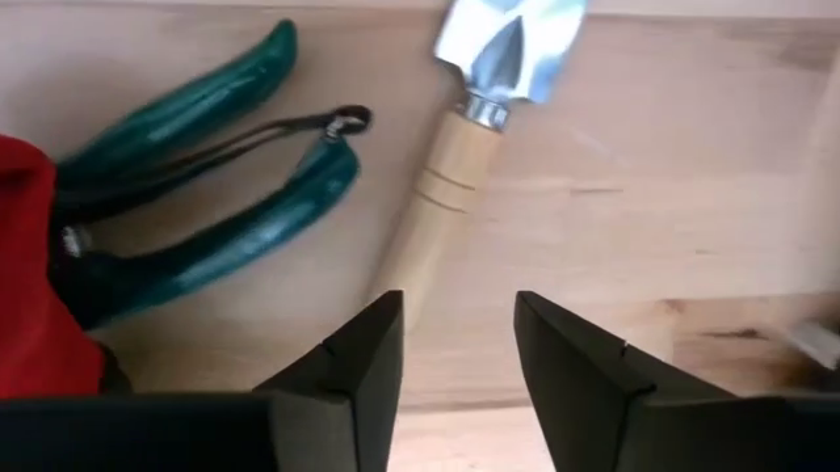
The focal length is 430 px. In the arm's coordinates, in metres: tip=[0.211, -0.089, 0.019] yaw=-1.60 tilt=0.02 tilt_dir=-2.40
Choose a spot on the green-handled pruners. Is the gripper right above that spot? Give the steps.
Green-handled pruners: pixel (247, 236)
Spot straight below the gripper: (453, 260)
Gap right in the image ≈ -0.055 m
Gap up in the image ≈ 0.019 m
Image right, in the arm's axes = (cos(yaw), sin(yaw)) = (cos(-1.60), sin(-1.60)) = (-0.029, -1.000)
Image up, in the arm's axes = (-sin(yaw), cos(yaw)) = (1.000, -0.029)
Move = gap right × image right + gap up × image up = -0.055 × (-0.029, -1.000) + 0.019 × (1.000, -0.029) = (0.021, 0.054) m
New position = tip + move = (0.211, -0.089) + (0.021, 0.054) = (0.232, -0.035) m
Distance to move = √(0.021² + 0.054²) = 0.058 m
Lined up (within 0.02 m)? 0.058 ≥ 0.02, so no
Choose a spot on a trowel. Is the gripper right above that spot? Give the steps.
Trowel: pixel (458, 144)
Spot straight below the gripper: (453, 260)
Gap right in the image ≈ 0.000 m
Gap up in the image ≈ 0.040 m
Image right, in the arm's axes = (cos(yaw), sin(yaw)) = (cos(-1.60), sin(-1.60)) = (-0.029, -1.000)
Image up, in the arm's axes = (-sin(yaw), cos(yaw)) = (1.000, -0.029)
Move = gap right × image right + gap up × image up = 0.000 × (-0.029, -1.000) + 0.040 × (1.000, -0.029) = (0.040, -0.001) m
New position = tip + move = (0.211, -0.089) + (0.040, -0.001) = (0.251, -0.090) m
Distance to move = √(0.040² + (-0.001)²) = 0.040 m
Lined up (within 0.02 m)? 0.040 ≥ 0.02, so no
